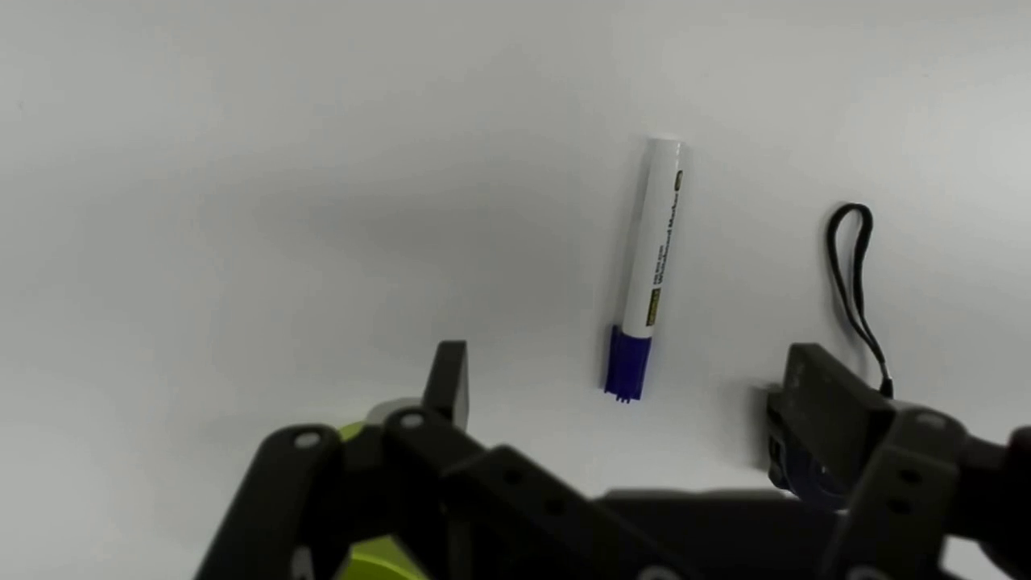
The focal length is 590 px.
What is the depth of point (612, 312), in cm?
30.1
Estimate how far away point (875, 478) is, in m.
0.091
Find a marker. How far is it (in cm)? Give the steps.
Pixel: (631, 333)
Endpoints: (618, 399), (672, 140)
Span in the image = √((672 - 618)² + (399 - 140)²) = 265 px
Physical span ≈ 13.2 cm
Distance from the camera = focal length × physical span / span in the image = 590 × 13.2 / 265 = 29.4 cm
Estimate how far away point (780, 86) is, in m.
0.267
